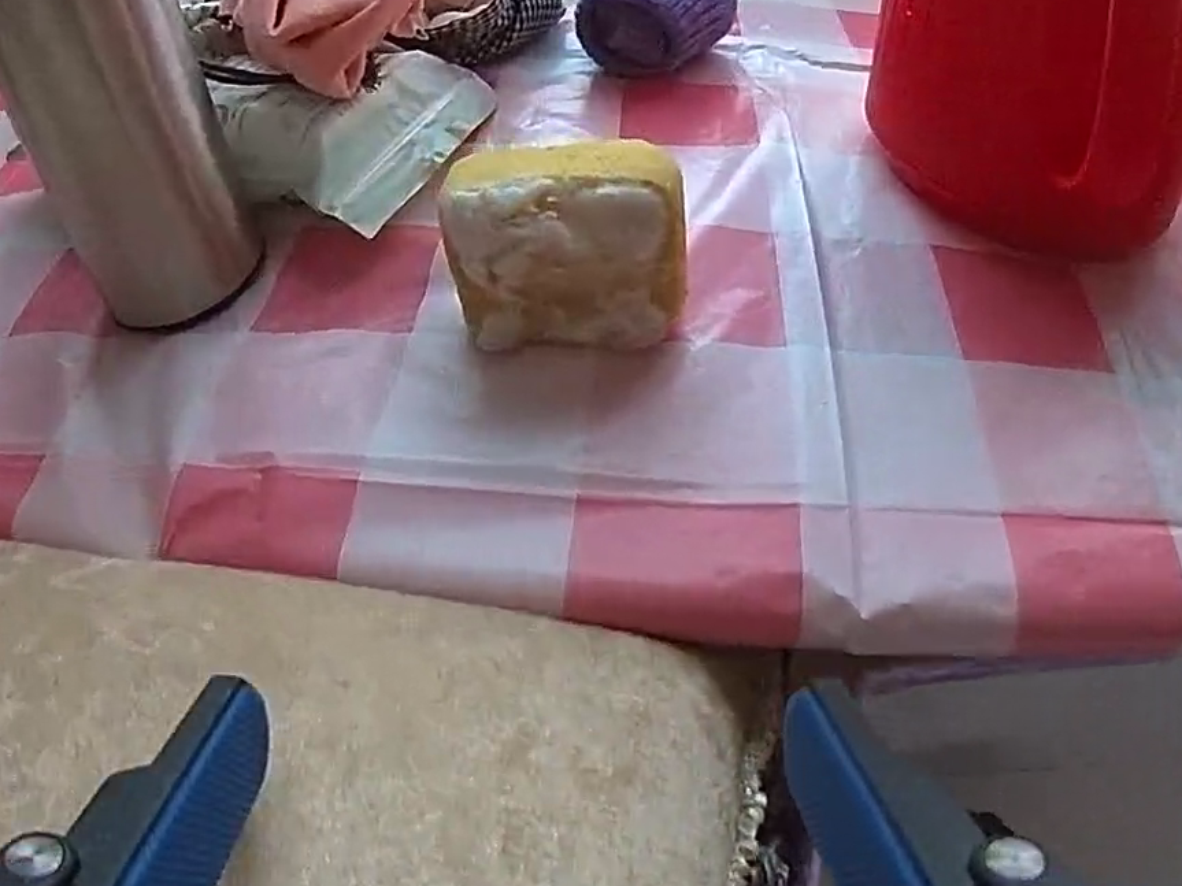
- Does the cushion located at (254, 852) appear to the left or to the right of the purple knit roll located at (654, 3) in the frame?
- Left
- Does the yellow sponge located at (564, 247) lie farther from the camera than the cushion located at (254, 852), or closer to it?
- Farther
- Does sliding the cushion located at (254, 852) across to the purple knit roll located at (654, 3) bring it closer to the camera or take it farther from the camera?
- Farther
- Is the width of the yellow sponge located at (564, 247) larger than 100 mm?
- No
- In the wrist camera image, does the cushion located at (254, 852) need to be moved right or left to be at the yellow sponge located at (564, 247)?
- Right
